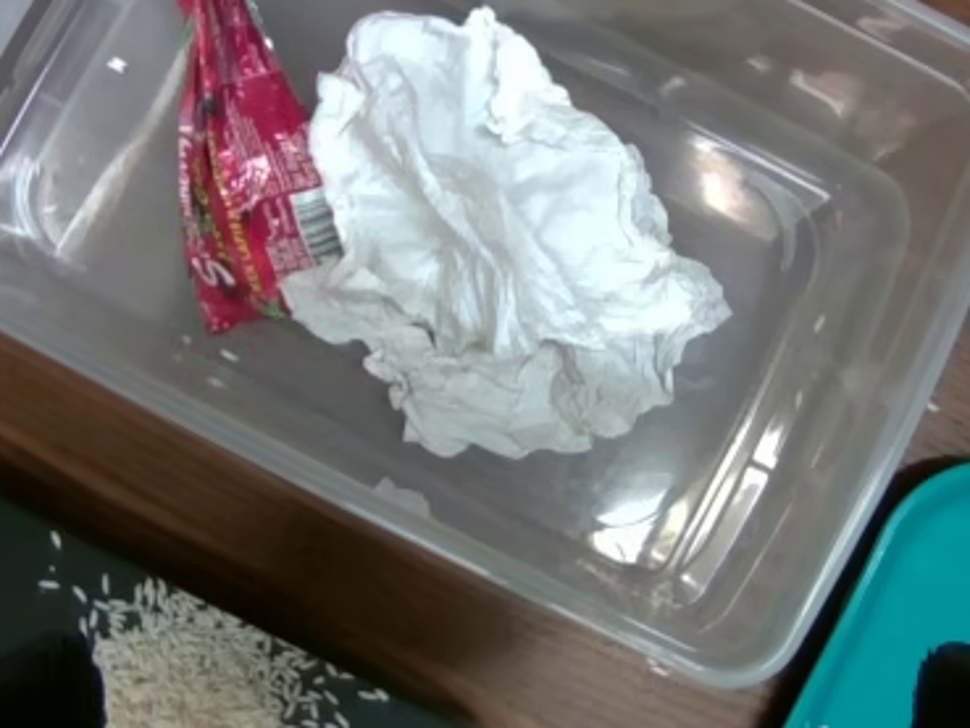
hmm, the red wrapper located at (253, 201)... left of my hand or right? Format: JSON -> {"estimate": "left"}
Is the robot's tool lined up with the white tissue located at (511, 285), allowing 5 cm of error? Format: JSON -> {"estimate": true}
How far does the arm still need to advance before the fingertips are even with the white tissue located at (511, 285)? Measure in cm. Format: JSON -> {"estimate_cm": 20.1}
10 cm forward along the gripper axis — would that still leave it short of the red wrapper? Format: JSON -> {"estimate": true}
